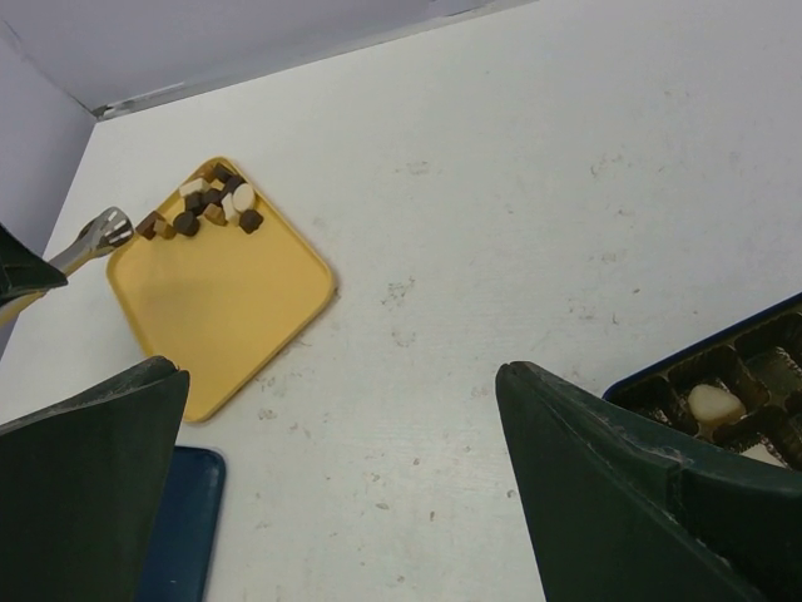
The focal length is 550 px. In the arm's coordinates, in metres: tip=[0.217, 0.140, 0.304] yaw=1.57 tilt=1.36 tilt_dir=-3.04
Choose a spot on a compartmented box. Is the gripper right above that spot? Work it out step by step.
Compartmented box: pixel (797, 360)
Going straight down, the gripper lands at: (525, 494)
Gap right in the image ≈ 0.187 m
Gap up in the image ≈ 0.071 m
Image right, in the arm's axes = (cos(yaw), sin(yaw)) = (cos(1.57), sin(1.57)) = (0.001, 1.000)
Image up, in the arm's axes = (-sin(yaw), cos(yaw)) = (-1.000, 0.001)
Move = gap right × image right + gap up × image up = 0.187 × (0.001, 1.000) + 0.071 × (-1.000, 0.001) = (-0.071, 0.187) m
New position = tip + move = (0.217, 0.140) + (-0.071, 0.187) = (0.146, 0.327) m
Length of the move = √((-0.071)² + 0.187²) = 0.200 m
Lined up (within 0.02 m)? 0.200 ≥ 0.02, so no
